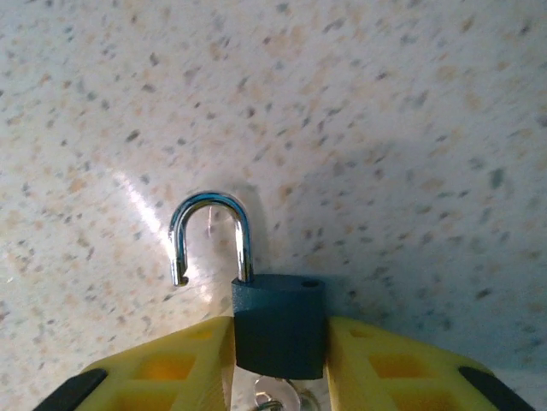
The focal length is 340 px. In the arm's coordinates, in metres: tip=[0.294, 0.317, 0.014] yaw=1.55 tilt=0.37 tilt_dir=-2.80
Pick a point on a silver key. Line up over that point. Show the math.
Silver key: at (283, 395)
Spot straight below the gripper: (279, 333)
Offset right in the image ~ 0.000 m
Offset up in the image ~ -0.020 m
Image right, in the arm's axes = (cos(yaw), sin(yaw)) = (cos(1.55), sin(1.55)) = (0.021, 1.000)
Image up, in the arm's axes = (-sin(yaw), cos(yaw)) = (-1.000, 0.021)
Move = offset right * image right + offset up * image up = 0.000 * (0.021, 1.000) + (-0.020) * (-1.000, 0.021) = (0.020, 0.000) m
Goal = tip + move = (0.294, 0.317) + (0.020, 0.000) = (0.314, 0.317) m
Distance to move = sqrt(0.020**2 + 0.000**2) = 0.02000 m
Lined up before moving (within 0.02 m)? 0.02000 >= 0.02, so no
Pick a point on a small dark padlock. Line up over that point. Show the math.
Small dark padlock: at (279, 330)
Spot straight below the gripper: (279, 333)
Offset right in the image ~ 0.001 m
Offset up in the image ~ 0.006 m
Image right, in the arm's axes = (cos(yaw), sin(yaw)) = (cos(1.55), sin(1.55)) = (0.021, 1.000)
Image up, in the arm's axes = (-sin(yaw), cos(yaw)) = (-1.000, 0.021)
Move = offset right * image right + offset up * image up = 0.001 * (0.021, 1.000) + 0.006 * (-1.000, 0.021) = (-0.006, 0.001) m
Goal = tip + move = (0.294, 0.317) + (-0.006, 0.001) = (0.288, 0.318) m
Distance to move = sqrt((-0.006)**2 + 0.001**2) = 0.006 m
Lined up before moving (within 0.02 m)? 0.006 < 0.02, so yes
